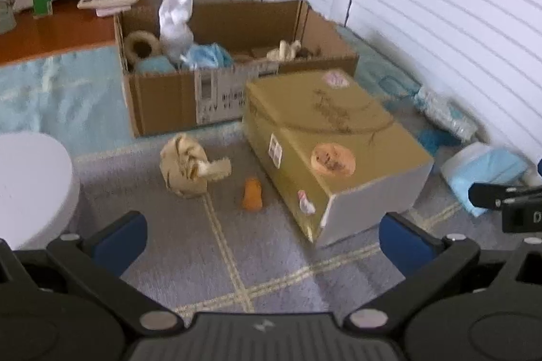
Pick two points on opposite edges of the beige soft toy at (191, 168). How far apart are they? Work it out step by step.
Physical size ≈ 4.0 cm
Edge pixels: (176, 194), (204, 148)
Apparent size = sqrt((204 - 176)^2 + (194 - 148)^2) = 54 px
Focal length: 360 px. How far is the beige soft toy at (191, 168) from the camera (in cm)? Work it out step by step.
Depth = focal length * physical size / apparent size = 360 * 4.0 / 54 = 26.7 cm
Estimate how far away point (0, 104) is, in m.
0.326
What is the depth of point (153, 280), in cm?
21.0
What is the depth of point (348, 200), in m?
0.213
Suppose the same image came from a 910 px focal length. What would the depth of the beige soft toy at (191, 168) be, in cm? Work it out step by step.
Depth = focal length * physical size / apparent size = 910 * 4.0 / 54 = 67.4 cm
